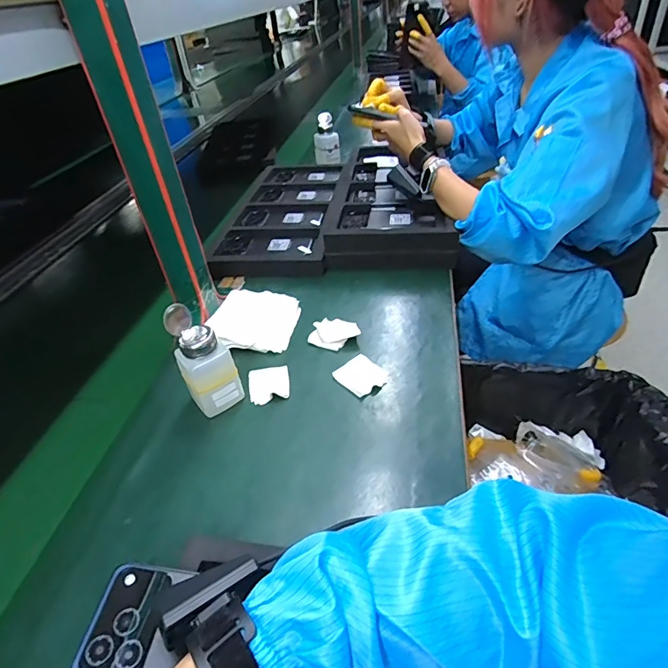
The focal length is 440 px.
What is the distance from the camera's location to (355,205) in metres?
0.801

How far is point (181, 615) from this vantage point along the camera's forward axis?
0.281m

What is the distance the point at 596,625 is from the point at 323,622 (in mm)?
145

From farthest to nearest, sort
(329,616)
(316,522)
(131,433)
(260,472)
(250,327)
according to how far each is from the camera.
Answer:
(250,327) → (131,433) → (260,472) → (316,522) → (329,616)

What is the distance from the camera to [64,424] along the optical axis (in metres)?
0.549

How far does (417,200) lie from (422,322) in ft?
0.868

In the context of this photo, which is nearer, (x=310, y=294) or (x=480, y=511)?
(x=480, y=511)

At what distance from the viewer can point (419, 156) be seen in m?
0.743

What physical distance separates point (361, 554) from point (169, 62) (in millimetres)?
2254

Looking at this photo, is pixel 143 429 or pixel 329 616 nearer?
pixel 329 616

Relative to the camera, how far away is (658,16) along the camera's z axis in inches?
81.71

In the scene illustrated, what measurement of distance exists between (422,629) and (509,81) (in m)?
0.884

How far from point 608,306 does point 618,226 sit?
0.569ft

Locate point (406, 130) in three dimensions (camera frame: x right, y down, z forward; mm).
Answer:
(125, -348, 751)

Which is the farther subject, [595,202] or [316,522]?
[595,202]

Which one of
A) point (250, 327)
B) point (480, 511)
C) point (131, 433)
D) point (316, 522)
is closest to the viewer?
point (480, 511)

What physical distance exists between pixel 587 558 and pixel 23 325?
156.5cm

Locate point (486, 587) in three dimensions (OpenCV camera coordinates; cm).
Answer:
(9.5, 15.8, 27.3)

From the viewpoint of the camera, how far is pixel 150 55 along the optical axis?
1.880m

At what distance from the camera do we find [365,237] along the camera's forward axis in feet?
2.332

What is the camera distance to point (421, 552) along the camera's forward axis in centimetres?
28.3

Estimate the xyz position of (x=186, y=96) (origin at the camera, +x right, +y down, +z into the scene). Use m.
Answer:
(-0.694, -1.117, 2.061)

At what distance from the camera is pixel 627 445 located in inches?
25.53
